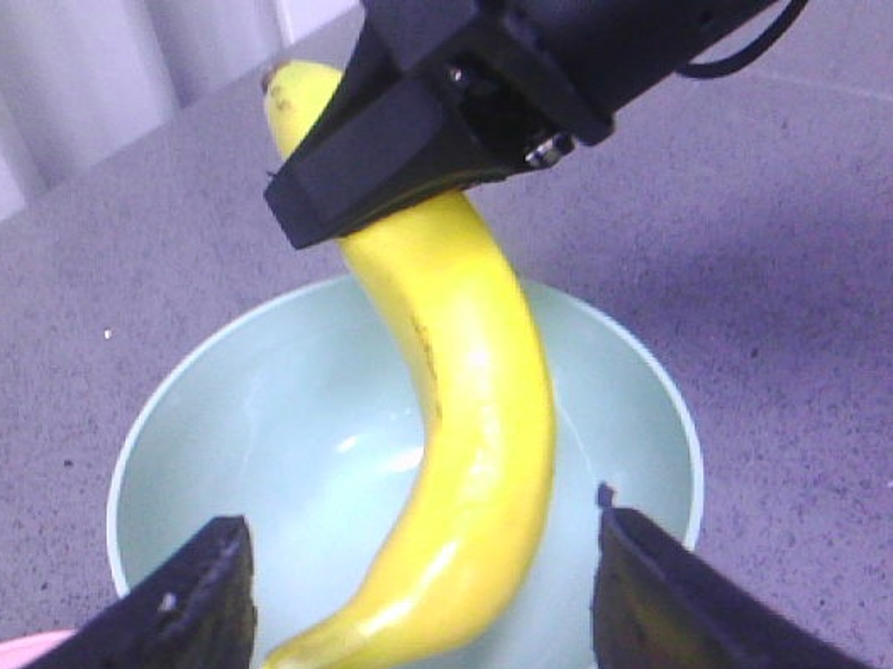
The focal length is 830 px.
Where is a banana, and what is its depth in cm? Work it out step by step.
Position in the image: (427, 263)
Edges: (390, 667), (472, 209)
Apparent size = √((472 − 390)² + (667 − 209)²) = 465 px
Actual size ≈ 14.0 cm
Depth = focal length × actual size ÷ apparent size = 830 × 14.0 ÷ 465 = 25.0 cm
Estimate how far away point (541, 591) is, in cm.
31.5
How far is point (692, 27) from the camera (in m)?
0.20
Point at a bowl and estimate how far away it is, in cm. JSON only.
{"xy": [285, 424], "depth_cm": 35.1}
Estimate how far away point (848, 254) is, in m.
0.48
